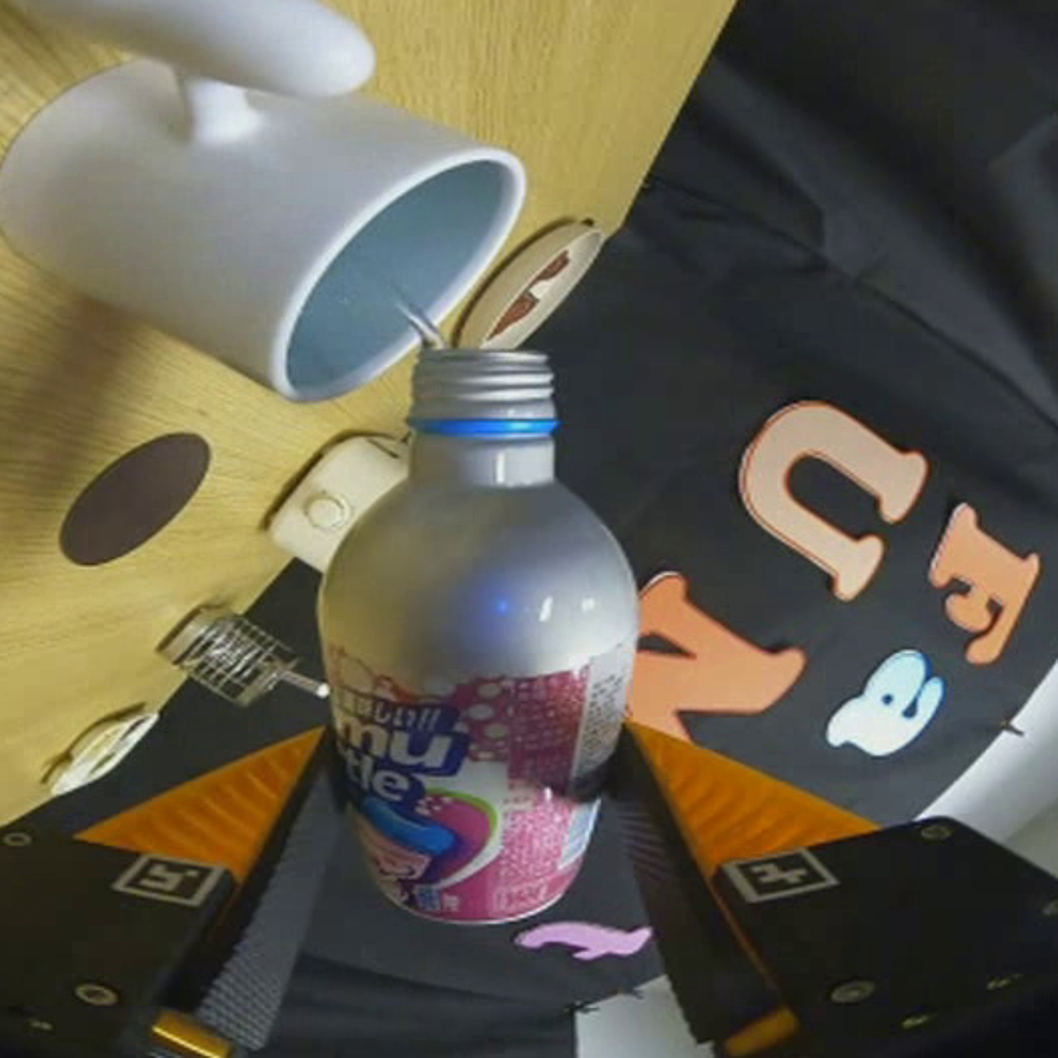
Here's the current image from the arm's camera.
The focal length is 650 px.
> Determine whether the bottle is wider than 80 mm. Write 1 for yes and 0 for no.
0
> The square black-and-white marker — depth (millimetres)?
68
